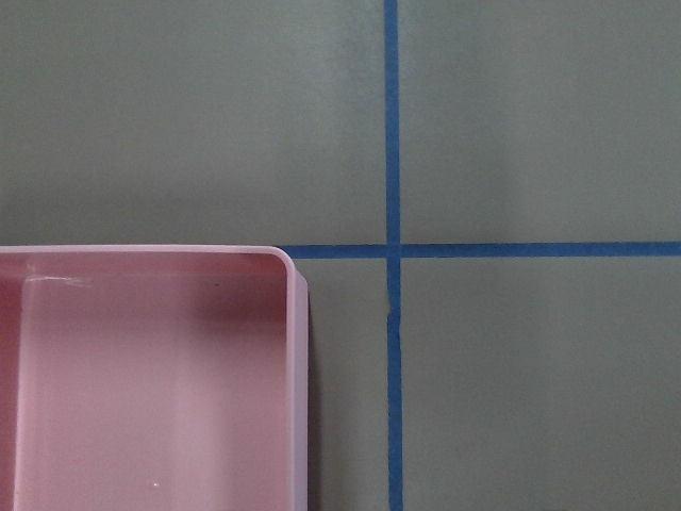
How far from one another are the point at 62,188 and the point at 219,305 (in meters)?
0.160

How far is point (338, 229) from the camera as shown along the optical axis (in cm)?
37.1

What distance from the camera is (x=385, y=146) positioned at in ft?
1.224

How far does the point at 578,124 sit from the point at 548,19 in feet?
0.273

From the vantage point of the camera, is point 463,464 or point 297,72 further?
point 297,72

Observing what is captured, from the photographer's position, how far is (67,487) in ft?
1.203

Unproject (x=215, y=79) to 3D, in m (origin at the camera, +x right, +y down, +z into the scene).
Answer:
(-0.100, -0.138, 0.388)

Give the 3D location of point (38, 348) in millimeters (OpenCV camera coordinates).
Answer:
(-233, 73, 377)

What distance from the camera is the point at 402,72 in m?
0.376

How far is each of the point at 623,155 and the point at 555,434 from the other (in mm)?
207

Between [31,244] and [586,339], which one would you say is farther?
[31,244]

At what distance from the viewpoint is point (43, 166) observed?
39.4 cm

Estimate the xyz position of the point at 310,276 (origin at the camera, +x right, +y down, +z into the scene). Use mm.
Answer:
(-24, 17, 370)

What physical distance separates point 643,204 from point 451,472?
23.7 cm

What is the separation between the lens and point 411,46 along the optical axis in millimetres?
377

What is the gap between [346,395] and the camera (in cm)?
36.1

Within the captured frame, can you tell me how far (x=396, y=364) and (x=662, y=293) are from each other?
7.71 inches

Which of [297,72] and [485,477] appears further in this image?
[297,72]

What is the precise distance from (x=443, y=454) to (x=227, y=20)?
36.9 centimetres

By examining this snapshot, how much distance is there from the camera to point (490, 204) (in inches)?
14.31

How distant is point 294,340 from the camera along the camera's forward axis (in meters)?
0.267
